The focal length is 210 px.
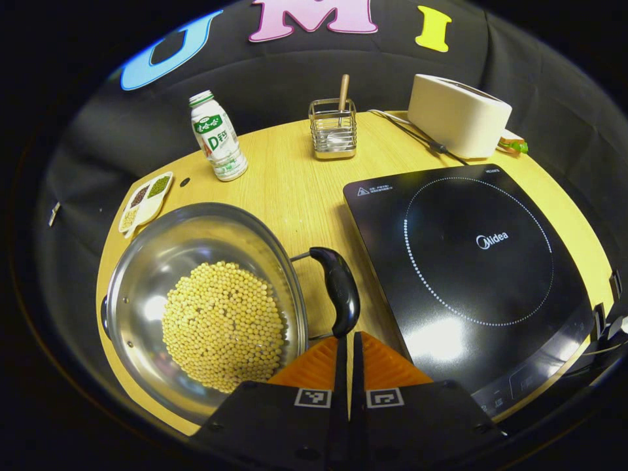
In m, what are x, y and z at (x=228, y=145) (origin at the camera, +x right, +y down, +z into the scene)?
(-0.153, -0.172, 0.309)

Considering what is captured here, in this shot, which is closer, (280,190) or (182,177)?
(280,190)

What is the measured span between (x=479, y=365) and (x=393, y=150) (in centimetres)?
40.1

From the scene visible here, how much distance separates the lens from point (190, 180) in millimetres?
402

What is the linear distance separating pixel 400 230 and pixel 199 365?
28.3cm

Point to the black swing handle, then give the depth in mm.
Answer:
[338,288], 131 mm

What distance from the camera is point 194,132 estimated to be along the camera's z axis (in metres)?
0.27

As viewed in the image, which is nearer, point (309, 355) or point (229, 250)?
point (309, 355)

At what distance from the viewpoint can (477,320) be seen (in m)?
0.12

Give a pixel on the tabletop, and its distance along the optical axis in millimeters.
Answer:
[287, 189], 324 millimeters

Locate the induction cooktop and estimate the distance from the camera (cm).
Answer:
(468,275), 14.5 cm

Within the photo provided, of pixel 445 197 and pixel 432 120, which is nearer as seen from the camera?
pixel 445 197

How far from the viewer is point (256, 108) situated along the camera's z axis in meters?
0.49

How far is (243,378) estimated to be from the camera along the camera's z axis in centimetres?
16.2

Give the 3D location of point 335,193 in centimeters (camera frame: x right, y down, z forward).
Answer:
(3.1, -6.9, 30.0)

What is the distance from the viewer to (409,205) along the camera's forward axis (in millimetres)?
201

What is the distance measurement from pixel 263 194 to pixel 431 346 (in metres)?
0.32

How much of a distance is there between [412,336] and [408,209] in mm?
140

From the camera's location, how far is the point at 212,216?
0.703 ft

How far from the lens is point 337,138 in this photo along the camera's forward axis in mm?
316
